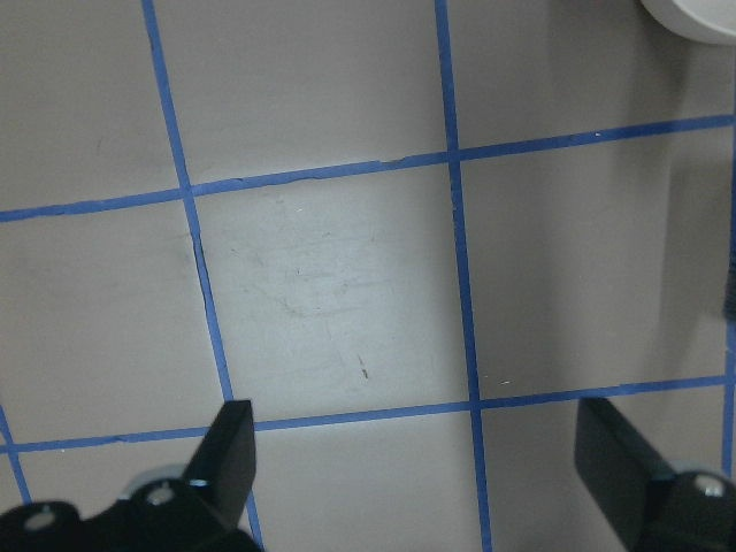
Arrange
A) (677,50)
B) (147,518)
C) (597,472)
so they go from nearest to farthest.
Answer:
(147,518) < (597,472) < (677,50)

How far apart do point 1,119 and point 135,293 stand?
0.620 feet

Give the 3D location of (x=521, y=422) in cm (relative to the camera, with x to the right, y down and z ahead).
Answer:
(14.0, 14.4, 52.4)

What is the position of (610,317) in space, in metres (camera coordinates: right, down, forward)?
(0.214, 0.040, 0.496)

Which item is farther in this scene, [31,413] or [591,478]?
[31,413]

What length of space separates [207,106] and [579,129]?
318 millimetres

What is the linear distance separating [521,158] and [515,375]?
0.203 meters

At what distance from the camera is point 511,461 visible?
0.535 metres

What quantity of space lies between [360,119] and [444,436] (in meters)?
0.312

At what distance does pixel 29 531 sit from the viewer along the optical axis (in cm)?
9.0

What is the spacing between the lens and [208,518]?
9.4cm

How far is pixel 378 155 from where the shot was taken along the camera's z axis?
1.534ft

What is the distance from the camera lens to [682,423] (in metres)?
0.518

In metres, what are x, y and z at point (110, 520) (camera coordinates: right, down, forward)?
(-0.048, 0.045, 0.097)

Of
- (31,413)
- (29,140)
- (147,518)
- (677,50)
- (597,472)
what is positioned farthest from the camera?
(31,413)

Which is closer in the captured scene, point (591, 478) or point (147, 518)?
point (147, 518)

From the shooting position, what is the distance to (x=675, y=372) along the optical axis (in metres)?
0.506

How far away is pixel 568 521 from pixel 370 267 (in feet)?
1.094

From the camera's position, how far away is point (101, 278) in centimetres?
50.3

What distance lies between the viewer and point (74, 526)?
94 millimetres

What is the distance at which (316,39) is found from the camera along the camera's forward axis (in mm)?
446

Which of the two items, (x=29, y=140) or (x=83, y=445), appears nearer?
(x=29, y=140)

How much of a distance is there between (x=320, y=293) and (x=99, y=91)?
0.259m
